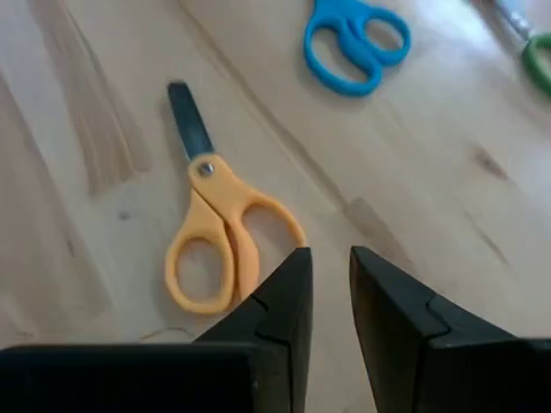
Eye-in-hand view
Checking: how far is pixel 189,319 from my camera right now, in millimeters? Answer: around 151 mm
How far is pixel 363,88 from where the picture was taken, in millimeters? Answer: around 190 mm
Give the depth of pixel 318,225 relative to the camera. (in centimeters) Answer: around 17 cm
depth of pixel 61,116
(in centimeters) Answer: around 19 cm
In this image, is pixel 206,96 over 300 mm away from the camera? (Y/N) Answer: N
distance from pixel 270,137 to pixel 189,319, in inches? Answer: around 4 in
